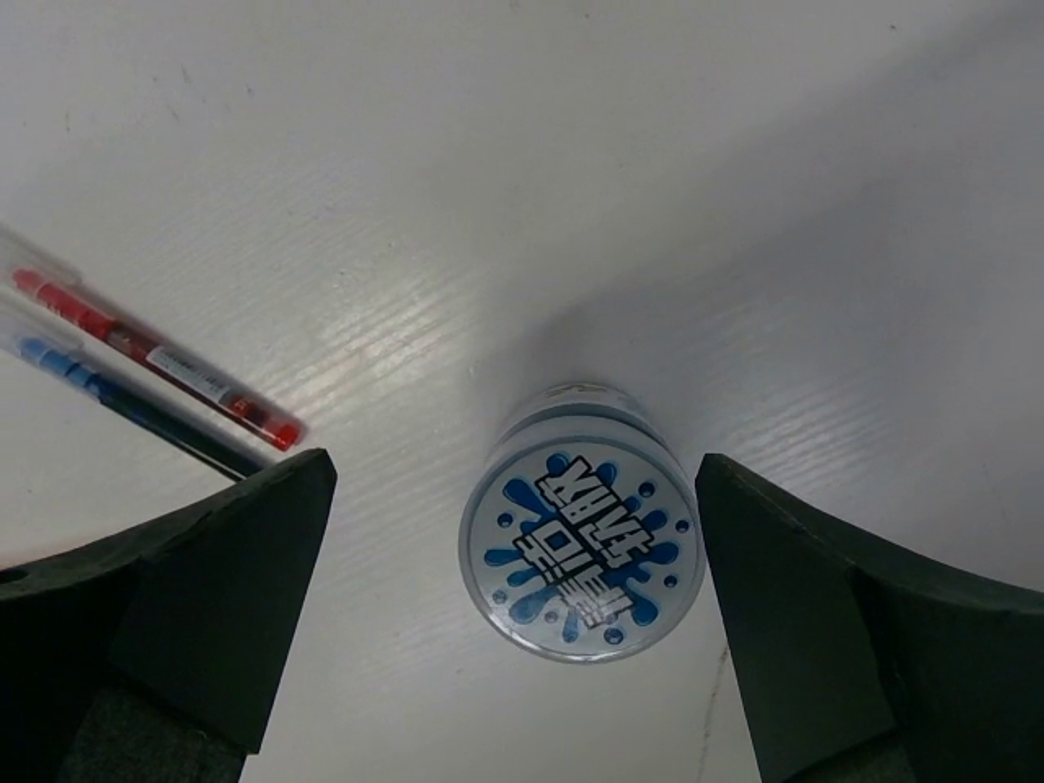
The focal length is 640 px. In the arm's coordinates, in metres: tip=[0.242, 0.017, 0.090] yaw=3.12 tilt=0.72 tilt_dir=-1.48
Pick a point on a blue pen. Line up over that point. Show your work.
Blue pen: at (53, 351)
Going straight down, the gripper lands at: (517, 456)
Offset right in the image ≈ -0.178 m
Offset up in the image ≈ 0.018 m
Image right, in the arm's axes = (cos(yaw), sin(yaw)) = (cos(3.12), sin(3.12)) = (-1.000, 0.022)
Image up, in the arm's axes = (-sin(yaw), cos(yaw)) = (-0.022, -1.000)
Move = offset right × image right + offset up × image up = -0.178 × (-1.000, 0.022) + 0.018 × (-0.022, -1.000) = (0.178, -0.022) m
New position = tip + move = (0.242, 0.017) + (0.178, -0.022) = (0.420, -0.005) m
Distance to move = √(0.178² + (-0.022)²) = 0.179 m
Lined up to begin with (within 0.02 m)? 0.179 ≥ 0.02, so no
